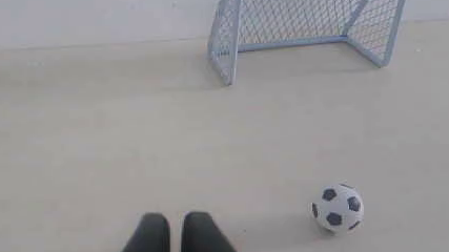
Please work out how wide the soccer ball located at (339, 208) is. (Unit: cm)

3.5 cm.

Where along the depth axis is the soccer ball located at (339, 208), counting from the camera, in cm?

36.4 cm.

